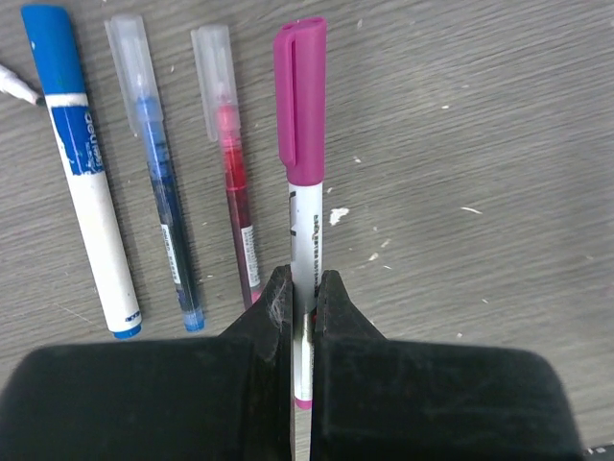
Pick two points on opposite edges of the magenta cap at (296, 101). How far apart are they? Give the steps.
Real span ~ 1.2 cm
Opposite edges: (276, 101), (324, 102)
Apparent span = sqrt((324 - 276)**2 + (102 - 101)**2) = 48 px
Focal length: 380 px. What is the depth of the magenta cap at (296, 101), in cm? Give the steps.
Depth = focal length * real span / apparent span = 380 * 1.2 / 48 = 9.5 cm
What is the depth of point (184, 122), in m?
0.163
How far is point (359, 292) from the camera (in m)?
0.193
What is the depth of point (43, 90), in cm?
14.7
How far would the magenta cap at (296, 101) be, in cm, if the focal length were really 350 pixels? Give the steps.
Depth = focal length * real span / apparent span = 350 * 1.2 / 48 = 8.8 cm
